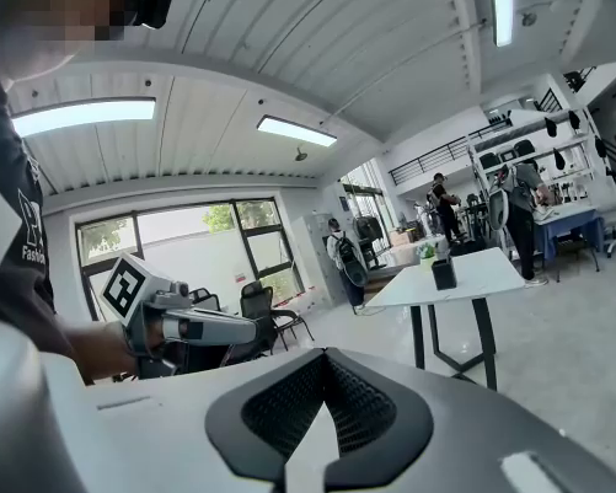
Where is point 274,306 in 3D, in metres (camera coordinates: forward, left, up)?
(3.108, 0.590, -1.041)

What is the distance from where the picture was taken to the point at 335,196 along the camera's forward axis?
16.370 feet

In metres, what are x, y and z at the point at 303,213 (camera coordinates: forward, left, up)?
(4.129, 0.114, 0.745)

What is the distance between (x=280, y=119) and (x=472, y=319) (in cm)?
281.4

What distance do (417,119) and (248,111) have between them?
2.799 m

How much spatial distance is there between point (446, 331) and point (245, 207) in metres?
3.736

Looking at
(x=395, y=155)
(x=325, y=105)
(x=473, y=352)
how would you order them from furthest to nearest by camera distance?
(x=395, y=155)
(x=325, y=105)
(x=473, y=352)

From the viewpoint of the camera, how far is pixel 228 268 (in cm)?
311.7

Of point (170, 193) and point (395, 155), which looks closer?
point (170, 193)

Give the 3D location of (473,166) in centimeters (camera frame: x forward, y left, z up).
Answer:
(220.3, -263.8, 136.5)

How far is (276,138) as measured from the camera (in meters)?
2.585

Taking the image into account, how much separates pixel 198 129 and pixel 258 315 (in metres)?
2.278

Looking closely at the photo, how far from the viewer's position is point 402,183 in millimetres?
5691

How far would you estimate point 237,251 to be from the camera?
3293mm

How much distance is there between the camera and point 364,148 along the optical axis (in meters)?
3.415

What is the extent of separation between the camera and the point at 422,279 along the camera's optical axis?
930 millimetres

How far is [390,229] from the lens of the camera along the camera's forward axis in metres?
5.451

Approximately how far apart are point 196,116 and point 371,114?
2.450 m

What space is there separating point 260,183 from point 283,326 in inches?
102.49

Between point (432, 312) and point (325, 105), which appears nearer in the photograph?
point (432, 312)

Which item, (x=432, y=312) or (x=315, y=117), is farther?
(x=315, y=117)

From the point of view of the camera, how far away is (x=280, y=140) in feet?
8.784

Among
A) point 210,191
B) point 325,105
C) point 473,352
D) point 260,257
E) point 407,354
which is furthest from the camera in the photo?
point 260,257
